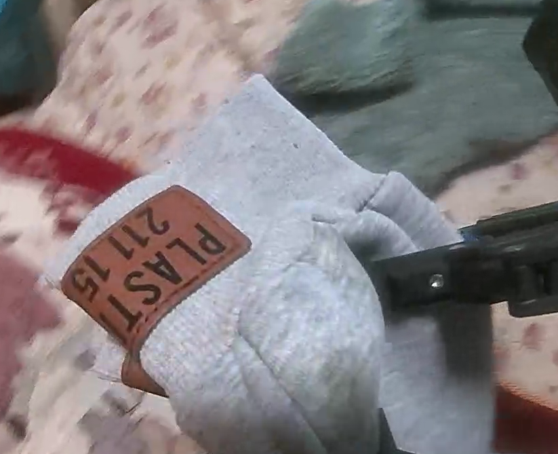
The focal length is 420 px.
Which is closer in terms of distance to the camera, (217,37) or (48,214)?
(48,214)

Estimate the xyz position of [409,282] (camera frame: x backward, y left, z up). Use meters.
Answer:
(-0.129, -0.042, -0.017)

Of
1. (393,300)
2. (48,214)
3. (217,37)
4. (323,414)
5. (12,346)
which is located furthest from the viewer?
(217,37)

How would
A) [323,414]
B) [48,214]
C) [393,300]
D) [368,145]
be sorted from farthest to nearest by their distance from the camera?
[368,145] > [48,214] > [393,300] > [323,414]

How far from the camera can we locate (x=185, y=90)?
1.678 ft

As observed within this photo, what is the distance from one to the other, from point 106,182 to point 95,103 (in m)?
0.198

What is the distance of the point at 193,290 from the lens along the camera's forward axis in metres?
0.107

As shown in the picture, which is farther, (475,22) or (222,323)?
(475,22)

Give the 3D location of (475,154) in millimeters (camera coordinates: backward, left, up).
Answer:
(-410, -207, 86)

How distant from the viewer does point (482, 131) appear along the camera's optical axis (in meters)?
0.390

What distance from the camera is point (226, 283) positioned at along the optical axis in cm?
10.8

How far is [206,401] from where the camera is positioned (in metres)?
0.086

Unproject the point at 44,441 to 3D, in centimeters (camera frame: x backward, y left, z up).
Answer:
(-23.3, 17.2, -14.1)

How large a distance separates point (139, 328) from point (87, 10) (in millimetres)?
691

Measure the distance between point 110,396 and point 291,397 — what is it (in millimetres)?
270

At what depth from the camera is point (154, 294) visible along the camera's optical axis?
0.107m

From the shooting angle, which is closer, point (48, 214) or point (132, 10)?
point (48, 214)

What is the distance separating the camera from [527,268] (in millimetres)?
88

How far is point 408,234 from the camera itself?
15.3cm

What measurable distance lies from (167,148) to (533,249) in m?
0.465

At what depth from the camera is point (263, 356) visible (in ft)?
0.284

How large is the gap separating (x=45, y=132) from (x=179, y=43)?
8.47 inches

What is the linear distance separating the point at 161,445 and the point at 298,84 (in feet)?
1.170
